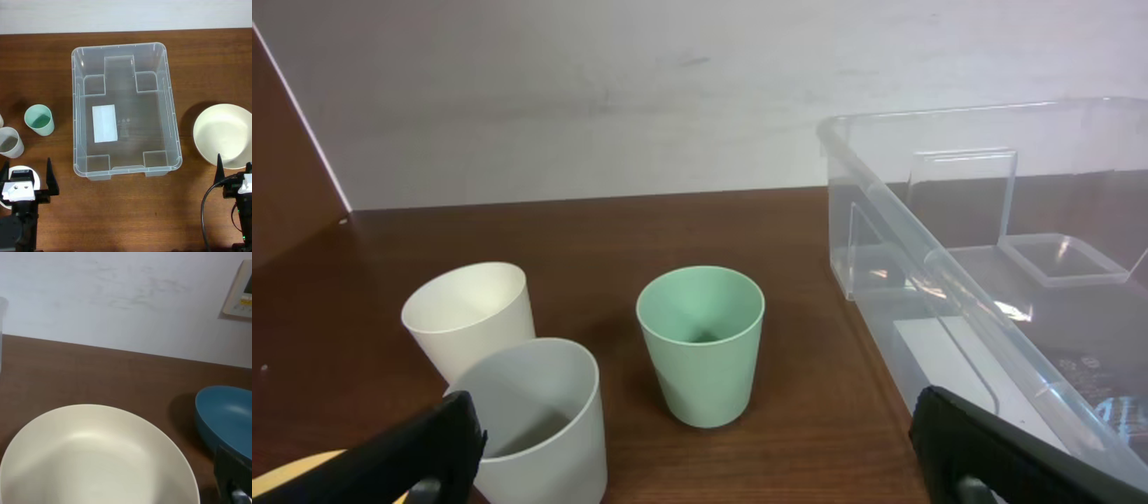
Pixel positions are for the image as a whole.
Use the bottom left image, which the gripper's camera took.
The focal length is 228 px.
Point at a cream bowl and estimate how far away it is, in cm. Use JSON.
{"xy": [96, 458], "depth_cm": 30.4}
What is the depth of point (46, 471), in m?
0.277
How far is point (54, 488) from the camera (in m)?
0.260
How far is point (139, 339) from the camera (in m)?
0.624
